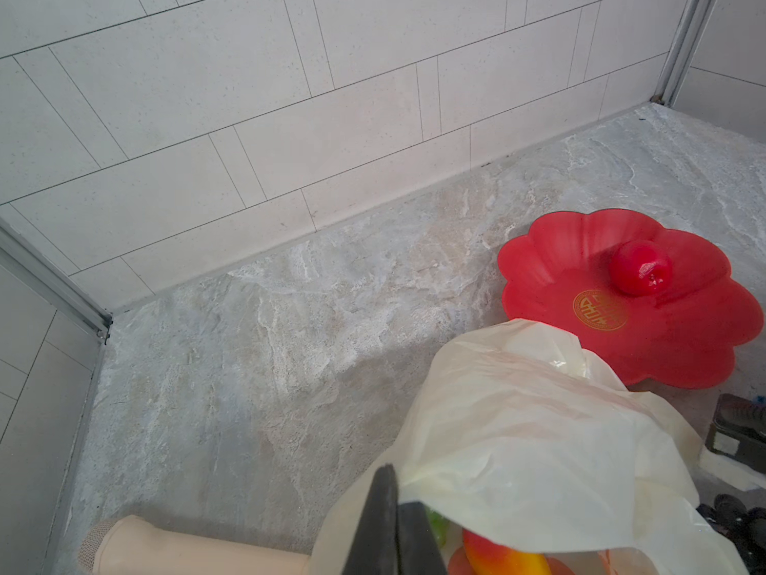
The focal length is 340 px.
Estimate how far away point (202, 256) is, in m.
0.597
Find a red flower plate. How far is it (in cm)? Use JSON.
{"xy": [666, 336], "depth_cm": 37.3}
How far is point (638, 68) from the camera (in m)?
0.665
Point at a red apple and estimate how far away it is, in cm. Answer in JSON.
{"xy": [642, 261], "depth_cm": 40.5}
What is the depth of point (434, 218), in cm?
56.2
